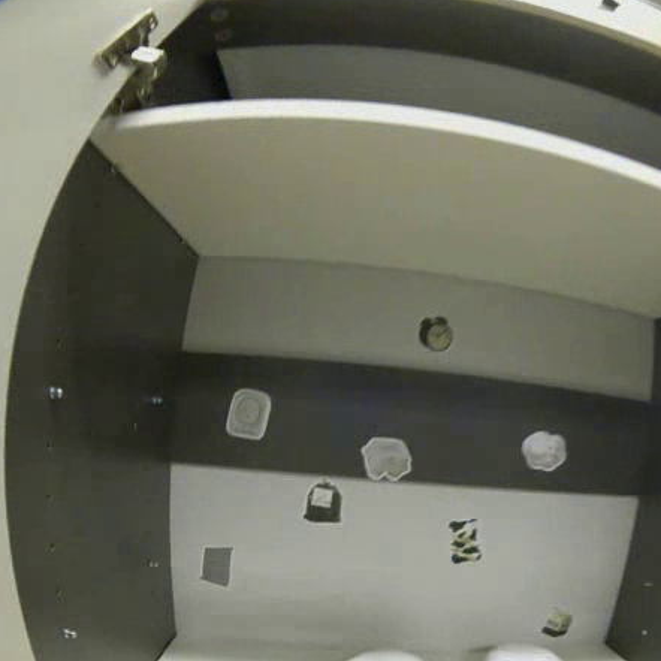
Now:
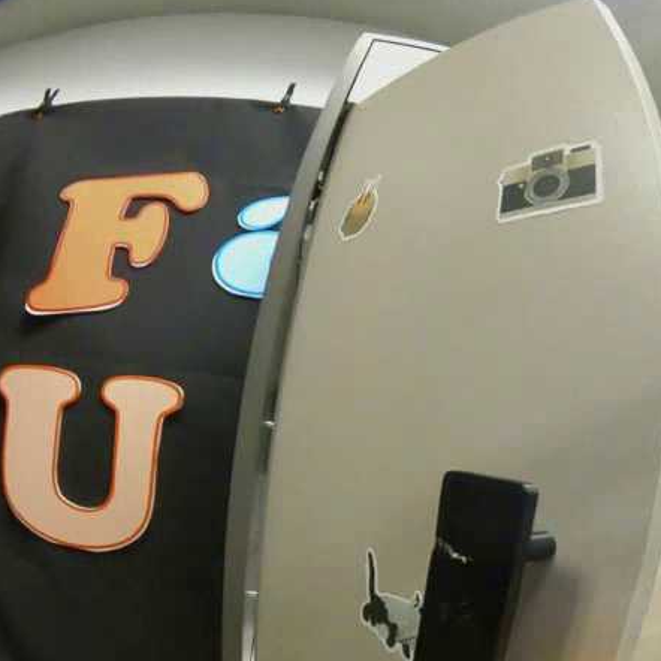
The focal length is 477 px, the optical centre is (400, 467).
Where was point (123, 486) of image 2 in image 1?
hidden
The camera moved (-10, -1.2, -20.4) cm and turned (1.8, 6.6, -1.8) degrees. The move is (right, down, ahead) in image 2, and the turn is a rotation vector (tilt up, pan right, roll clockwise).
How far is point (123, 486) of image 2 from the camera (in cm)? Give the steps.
Match in image 1: hidden, so can't triangulate
Estimated depth ≈ 61.9 cm
